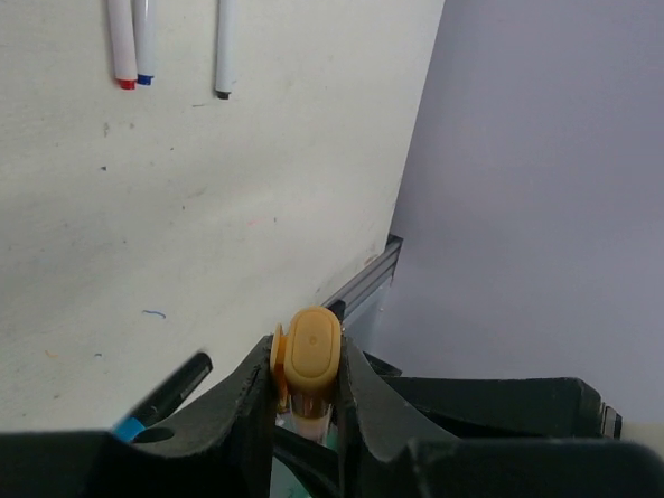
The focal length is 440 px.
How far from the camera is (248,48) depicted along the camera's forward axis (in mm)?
288

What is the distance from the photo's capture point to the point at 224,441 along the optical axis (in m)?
0.064

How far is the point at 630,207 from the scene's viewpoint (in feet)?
1.838

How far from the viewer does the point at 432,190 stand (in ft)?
2.266

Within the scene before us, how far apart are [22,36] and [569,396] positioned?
0.814 ft

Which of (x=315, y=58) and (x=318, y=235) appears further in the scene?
(x=318, y=235)

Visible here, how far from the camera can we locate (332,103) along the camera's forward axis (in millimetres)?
404

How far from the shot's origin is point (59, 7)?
7.32 inches

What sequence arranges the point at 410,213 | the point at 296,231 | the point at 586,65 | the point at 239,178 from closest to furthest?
the point at 239,178 < the point at 296,231 < the point at 586,65 < the point at 410,213

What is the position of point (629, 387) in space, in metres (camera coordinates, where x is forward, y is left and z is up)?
(0.649, -0.453, -0.211)

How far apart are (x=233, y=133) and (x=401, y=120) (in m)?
0.310

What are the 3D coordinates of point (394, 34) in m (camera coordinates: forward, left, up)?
(0.457, -0.065, 0.224)

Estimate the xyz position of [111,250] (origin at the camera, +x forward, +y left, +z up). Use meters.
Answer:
(0.256, 0.130, -0.001)

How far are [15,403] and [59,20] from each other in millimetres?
200

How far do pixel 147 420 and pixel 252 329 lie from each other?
13.7 cm

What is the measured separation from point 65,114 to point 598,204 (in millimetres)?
609

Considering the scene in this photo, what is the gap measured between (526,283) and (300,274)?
0.386 meters

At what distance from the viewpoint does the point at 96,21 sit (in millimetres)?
201

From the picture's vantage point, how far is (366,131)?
487mm

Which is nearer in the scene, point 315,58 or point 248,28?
point 248,28

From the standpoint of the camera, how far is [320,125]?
1.314 ft

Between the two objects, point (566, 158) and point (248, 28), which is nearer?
point (248, 28)

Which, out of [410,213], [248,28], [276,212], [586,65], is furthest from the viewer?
[410,213]
